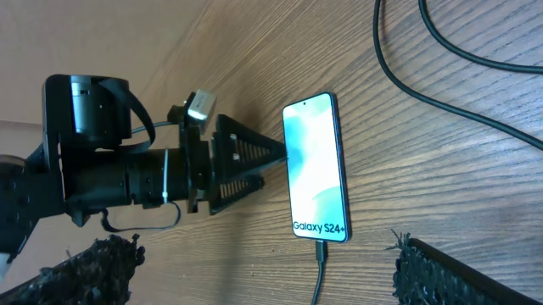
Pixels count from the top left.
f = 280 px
How far across, left or right, is the phone from the jaws? Answer in centimeters. Count right as positive. -> +5.2
How much further along its pointing direction must the tool tip go to reach the level of the phone? Answer in centimeters. -> 19.0
